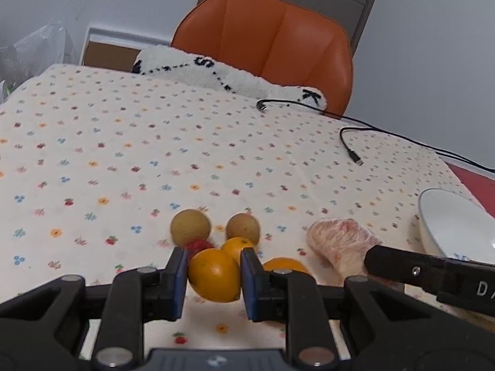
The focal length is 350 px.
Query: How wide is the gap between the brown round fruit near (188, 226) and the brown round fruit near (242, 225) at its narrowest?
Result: 1.6 centimeters
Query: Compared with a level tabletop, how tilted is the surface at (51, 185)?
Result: 0 deg
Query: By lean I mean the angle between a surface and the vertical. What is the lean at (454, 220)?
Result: 55 deg
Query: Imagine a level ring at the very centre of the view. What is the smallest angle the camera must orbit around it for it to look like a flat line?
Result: 32 deg
